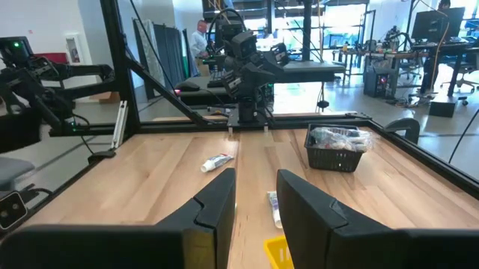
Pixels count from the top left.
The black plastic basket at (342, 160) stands 4.4 centimetres high.
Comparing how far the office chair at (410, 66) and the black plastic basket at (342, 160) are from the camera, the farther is the office chair.
